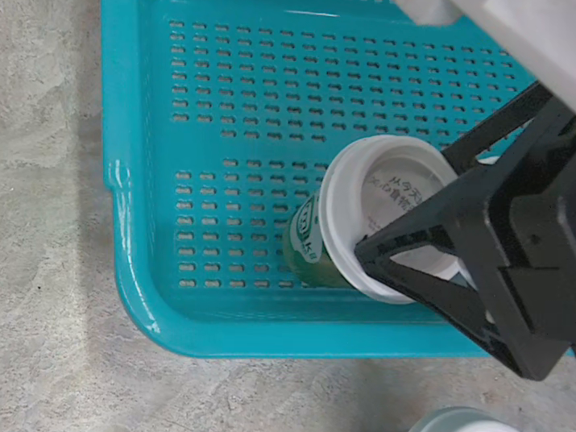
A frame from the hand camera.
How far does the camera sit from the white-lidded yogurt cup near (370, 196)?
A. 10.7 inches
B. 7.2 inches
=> A
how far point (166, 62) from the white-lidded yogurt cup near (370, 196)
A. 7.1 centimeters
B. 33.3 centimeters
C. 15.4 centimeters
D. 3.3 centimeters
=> C
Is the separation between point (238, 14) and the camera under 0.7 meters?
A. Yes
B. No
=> A
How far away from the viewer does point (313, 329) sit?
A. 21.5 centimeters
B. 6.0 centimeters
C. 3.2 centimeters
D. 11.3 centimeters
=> A
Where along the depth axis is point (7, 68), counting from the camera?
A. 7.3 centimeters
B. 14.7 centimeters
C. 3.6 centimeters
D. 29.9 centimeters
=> D
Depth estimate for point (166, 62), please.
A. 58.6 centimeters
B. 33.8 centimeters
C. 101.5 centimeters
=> B
